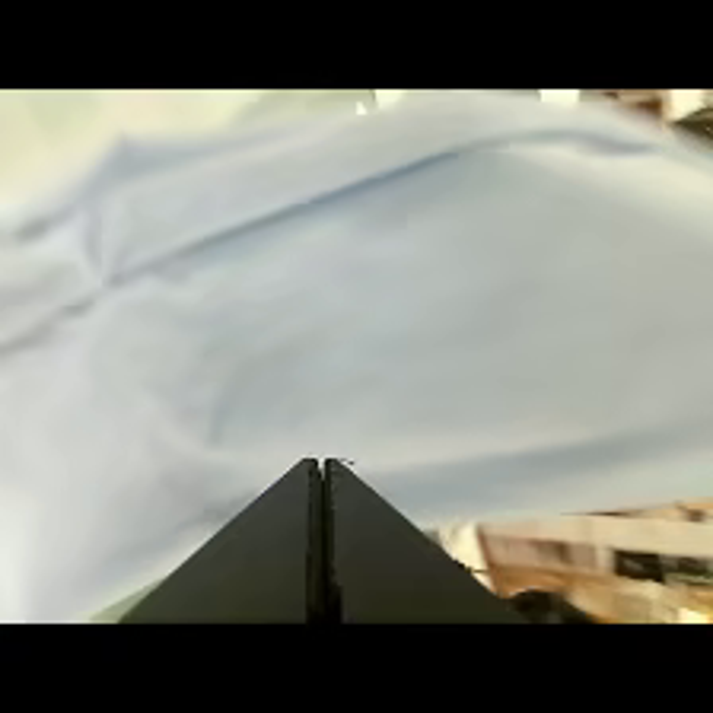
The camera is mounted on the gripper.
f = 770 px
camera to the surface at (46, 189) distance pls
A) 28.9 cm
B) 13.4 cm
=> A) 28.9 cm
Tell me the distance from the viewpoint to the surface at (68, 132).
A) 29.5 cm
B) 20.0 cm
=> A) 29.5 cm
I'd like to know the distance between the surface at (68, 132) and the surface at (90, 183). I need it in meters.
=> 0.022 m
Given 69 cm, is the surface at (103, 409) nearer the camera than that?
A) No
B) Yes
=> B) Yes
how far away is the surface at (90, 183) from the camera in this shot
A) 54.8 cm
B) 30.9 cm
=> B) 30.9 cm
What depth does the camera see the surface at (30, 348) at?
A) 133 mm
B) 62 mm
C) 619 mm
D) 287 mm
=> D) 287 mm
